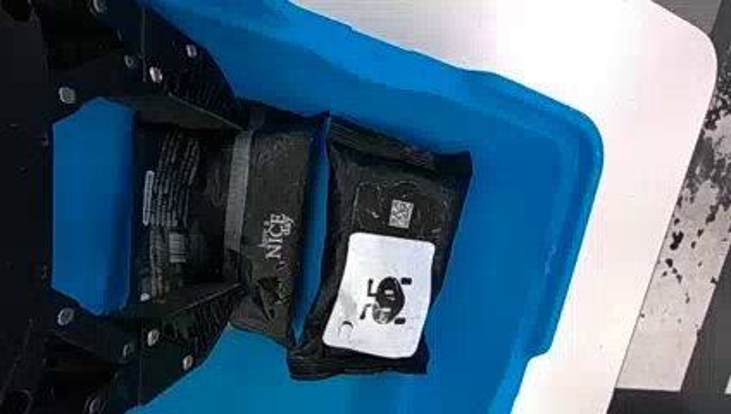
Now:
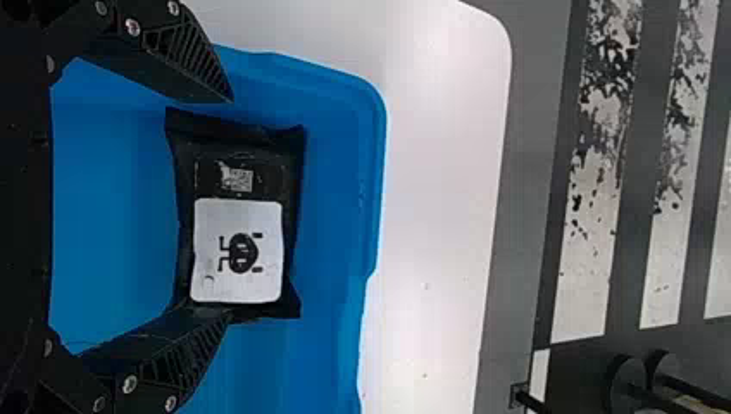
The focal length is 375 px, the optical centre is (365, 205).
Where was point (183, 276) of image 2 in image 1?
[318, 315]
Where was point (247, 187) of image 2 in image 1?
[405, 222]
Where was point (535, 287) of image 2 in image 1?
hidden
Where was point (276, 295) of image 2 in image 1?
[412, 351]
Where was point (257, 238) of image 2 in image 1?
[406, 285]
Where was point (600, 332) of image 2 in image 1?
[676, 386]
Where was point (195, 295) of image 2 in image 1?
[328, 339]
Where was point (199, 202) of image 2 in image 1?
[354, 237]
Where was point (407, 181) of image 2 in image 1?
hidden
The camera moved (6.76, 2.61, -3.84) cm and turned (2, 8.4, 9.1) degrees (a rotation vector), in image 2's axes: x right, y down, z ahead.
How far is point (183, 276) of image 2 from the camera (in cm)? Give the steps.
Match in image 1: (318, 315)
Lens distortion: small
Without the rotation = (318, 315) rotated by (-2, -8.4, -9.1) degrees = (280, 343)
Parallax in x = 280 - 183 = 97 px
Pixels from centre = 280 - 365 = -85 px
Depth = (focal length * move right - pixels from centre * move ahead) / parallax = (375 * 6.76 - (-85) * (-3.84)) / 97 = (2535 - 326.4) / 97 = 2208.6 / 97 = 22.8 cm
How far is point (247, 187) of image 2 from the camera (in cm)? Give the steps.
Match in image 1: (405, 222)
Lens distortion: small
Without the rotation = (405, 222) rotated by (-2, -8.4, -9.1) degrees = (353, 233)
Parallax in x = 353 - 247 = 106 px
Pixels from centre = 353 - 365 = -12 px
Depth = (focal length * move right - pixels from centre * move ahead) / parallax = (375 * 6.76 - (-12) * (-3.84)) / 106 = (2535 - 46.08) / 106 = 2488.92 / 106 = 23.5 cm
